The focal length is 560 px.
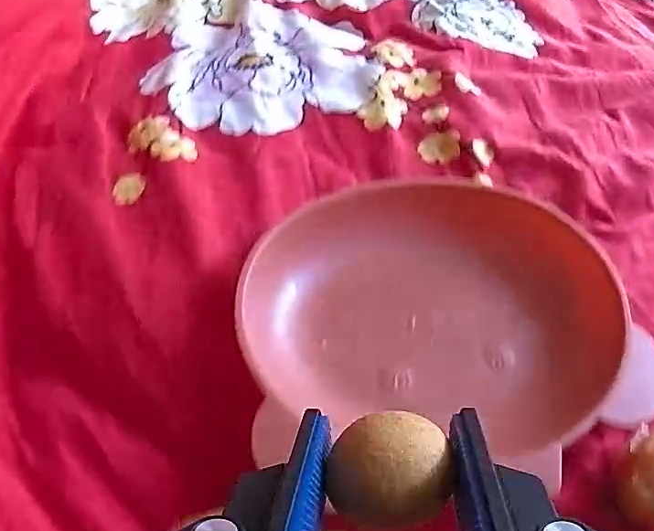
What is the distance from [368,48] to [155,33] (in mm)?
154

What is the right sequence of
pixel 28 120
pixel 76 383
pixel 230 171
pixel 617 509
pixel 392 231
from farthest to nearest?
pixel 28 120, pixel 230 171, pixel 392 231, pixel 76 383, pixel 617 509

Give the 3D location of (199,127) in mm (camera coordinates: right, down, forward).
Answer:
(-70, -75, 297)

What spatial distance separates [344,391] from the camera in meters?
0.206

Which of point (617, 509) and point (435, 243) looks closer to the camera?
point (617, 509)

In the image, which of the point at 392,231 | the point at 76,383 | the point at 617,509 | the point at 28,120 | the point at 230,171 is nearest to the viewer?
the point at 617,509

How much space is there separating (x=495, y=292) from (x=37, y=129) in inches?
10.76

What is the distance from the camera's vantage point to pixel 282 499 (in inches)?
3.45

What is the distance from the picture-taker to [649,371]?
7.77 inches

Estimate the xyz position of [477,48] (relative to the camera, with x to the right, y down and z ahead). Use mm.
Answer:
(99, -148, 353)

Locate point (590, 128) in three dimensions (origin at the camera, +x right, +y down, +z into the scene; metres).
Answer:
(0.158, -0.086, 0.310)

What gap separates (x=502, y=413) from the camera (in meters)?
0.203

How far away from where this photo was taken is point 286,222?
0.231m

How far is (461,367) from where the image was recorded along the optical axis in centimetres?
21.8

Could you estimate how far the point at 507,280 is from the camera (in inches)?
9.50

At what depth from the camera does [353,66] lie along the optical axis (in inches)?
13.41

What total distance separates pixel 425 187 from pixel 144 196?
0.433 ft

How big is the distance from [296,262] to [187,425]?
3.09 inches

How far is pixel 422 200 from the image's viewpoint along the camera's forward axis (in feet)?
0.826

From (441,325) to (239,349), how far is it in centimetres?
8.3

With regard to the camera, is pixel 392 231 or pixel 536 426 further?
pixel 392 231

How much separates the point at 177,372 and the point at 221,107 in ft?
0.545

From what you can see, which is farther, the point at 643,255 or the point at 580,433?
the point at 643,255
